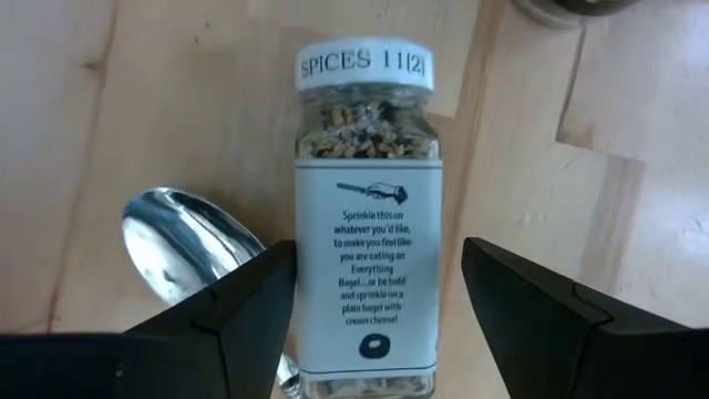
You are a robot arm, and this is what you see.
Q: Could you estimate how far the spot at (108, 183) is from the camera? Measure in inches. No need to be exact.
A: 5in
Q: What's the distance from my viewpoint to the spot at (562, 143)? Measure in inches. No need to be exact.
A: 6in
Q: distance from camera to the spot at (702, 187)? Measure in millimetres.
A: 154mm
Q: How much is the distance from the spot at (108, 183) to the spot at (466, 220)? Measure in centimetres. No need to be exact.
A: 14cm
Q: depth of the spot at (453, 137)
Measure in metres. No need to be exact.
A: 0.14m
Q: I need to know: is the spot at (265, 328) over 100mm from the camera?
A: no
